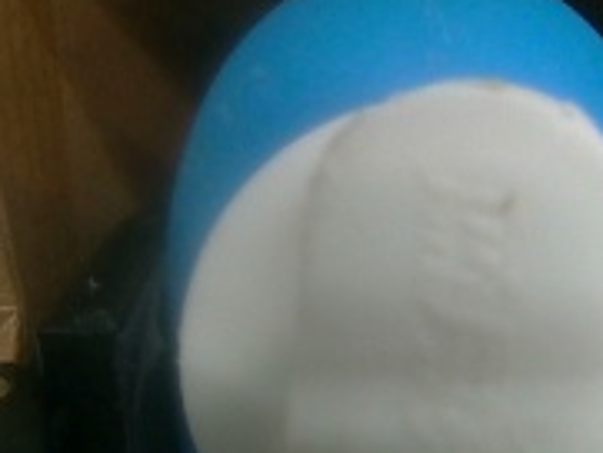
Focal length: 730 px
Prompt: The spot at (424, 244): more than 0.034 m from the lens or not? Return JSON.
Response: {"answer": true}

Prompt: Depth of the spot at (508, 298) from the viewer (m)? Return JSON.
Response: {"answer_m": 0.060}

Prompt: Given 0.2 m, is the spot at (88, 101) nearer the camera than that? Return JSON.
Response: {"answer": true}

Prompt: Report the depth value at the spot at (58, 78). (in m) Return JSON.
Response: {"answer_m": 0.103}

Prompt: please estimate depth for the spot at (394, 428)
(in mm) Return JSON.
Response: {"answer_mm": 60}

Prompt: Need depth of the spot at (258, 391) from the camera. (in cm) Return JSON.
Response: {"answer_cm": 6.2}

